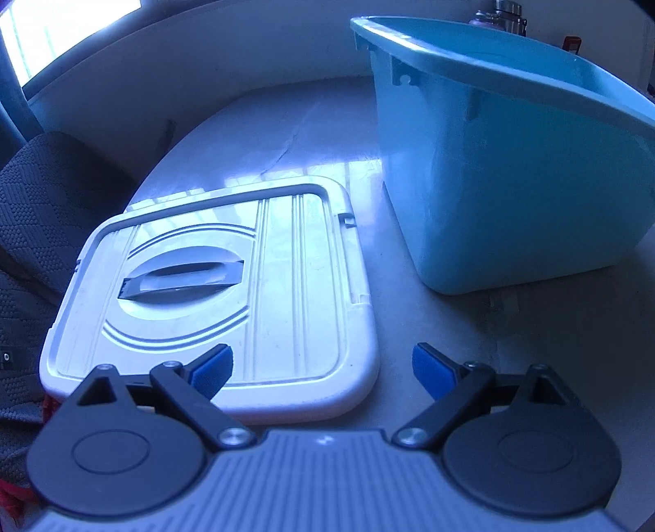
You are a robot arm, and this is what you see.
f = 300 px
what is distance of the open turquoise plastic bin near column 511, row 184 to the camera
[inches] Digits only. 5
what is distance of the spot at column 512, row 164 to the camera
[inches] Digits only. 5
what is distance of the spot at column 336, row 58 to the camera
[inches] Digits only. 21
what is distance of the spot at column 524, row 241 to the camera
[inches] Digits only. 7
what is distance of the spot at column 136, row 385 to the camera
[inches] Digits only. 3
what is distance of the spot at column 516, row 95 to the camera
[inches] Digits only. 3
